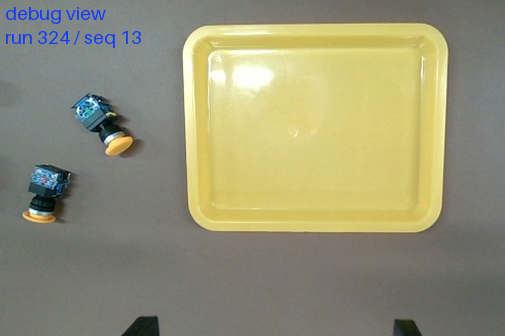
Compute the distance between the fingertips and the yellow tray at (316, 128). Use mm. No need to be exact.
approximately 399 mm
